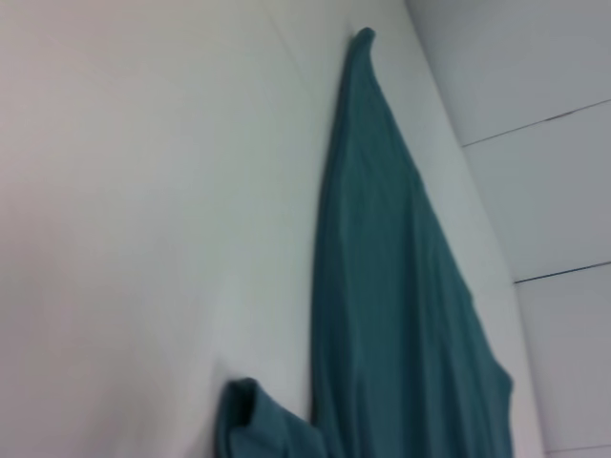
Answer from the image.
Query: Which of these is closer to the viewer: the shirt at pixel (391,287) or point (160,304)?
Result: point (160,304)
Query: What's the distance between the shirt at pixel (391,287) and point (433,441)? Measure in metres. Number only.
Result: 0.122
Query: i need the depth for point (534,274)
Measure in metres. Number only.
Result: 1.251
